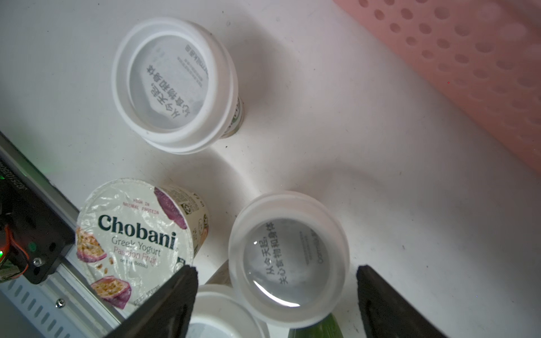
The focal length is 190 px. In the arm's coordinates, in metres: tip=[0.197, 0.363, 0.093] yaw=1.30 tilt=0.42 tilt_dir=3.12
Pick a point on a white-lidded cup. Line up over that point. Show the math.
White-lidded cup: at (288, 257)
Where the gripper would land: (274, 257)
Gap right in the picture ≈ 0.008 m
Gap up in the picture ≈ 0.000 m
Picture right, in the arm's axes = (cos(yaw), sin(yaw)) = (cos(1.30), sin(1.30)) = (0.267, 0.964)
Picture up, in the arm's axes = (-sin(yaw), cos(yaw)) = (-0.964, 0.267)
Move = gap right × picture right + gap up × picture up = 0.008 × (0.267, 0.964) + 0.000 × (-0.964, 0.267) = (0.002, 0.008) m
Target = tip + move = (0.197, 0.363) + (0.002, 0.008) = (0.199, 0.371) m
Length of the move = √(0.002² + 0.008²) = 0.008 m
Lined up already (within 0.02 m)? 0.008 < 0.02, so yes
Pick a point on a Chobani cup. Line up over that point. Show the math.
Chobani cup: at (131, 242)
Where the gripper would land: (274, 257)
Gap right in the picture ≈ -0.109 m
Gap up in the picture ≈ -0.005 m (as if seen from straight overhead; perspective puts the point's pixel above the landing spot)
Picture right, in the arm's axes = (cos(yaw), sin(yaw)) = (cos(1.30), sin(1.30)) = (0.267, 0.964)
Picture up, in the arm's axes = (-sin(yaw), cos(yaw)) = (-0.964, 0.267)
Move = gap right × picture right + gap up × picture up = -0.109 × (0.267, 0.964) + (-0.005) × (-0.964, 0.267) = (-0.024, -0.106) m
Target = tip + move = (0.197, 0.363) + (-0.024, -0.106) = (0.173, 0.257) m
Length of the move = √((-0.024)² + (-0.106)²) = 0.109 m
Lined up already (within 0.02 m)? 0.109 ≥ 0.02, so no
